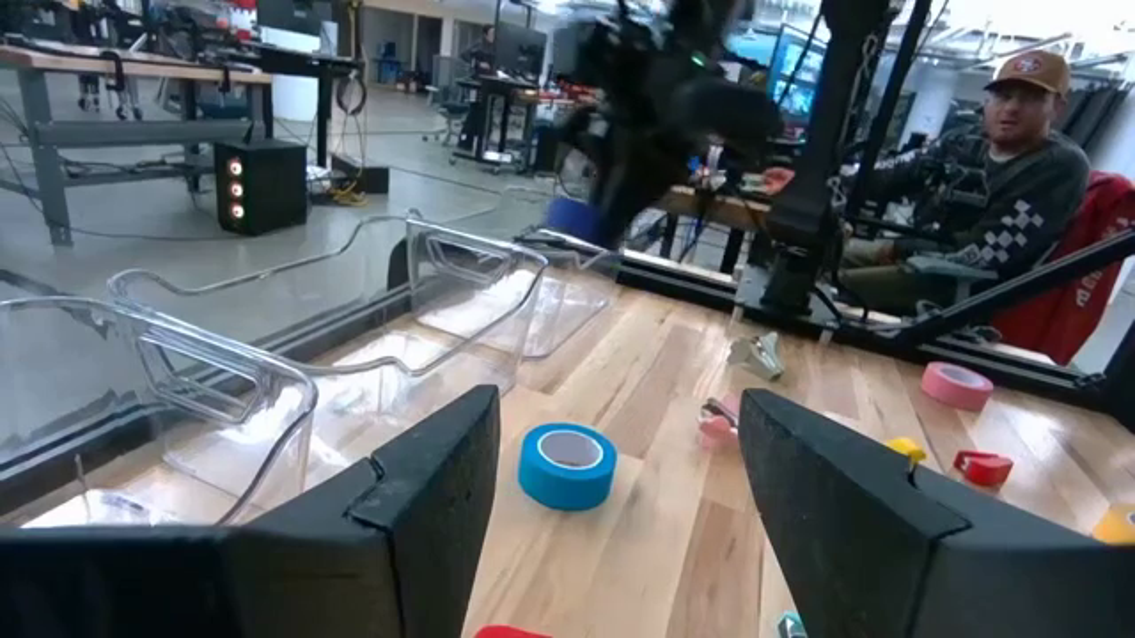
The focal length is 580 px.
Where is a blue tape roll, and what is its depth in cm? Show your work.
Pixel: (570, 454)
Edge pixels: (520, 466), (614, 466)
Span in the image = 614 - 520 = 94 px
True span ~ 5.9 cm
Distance from the camera = focal length * true span / span in the image = 580 * 5.9 / 94 = 36.4 cm
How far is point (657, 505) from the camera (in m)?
0.370
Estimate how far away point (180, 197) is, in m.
3.795
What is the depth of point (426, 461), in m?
0.074
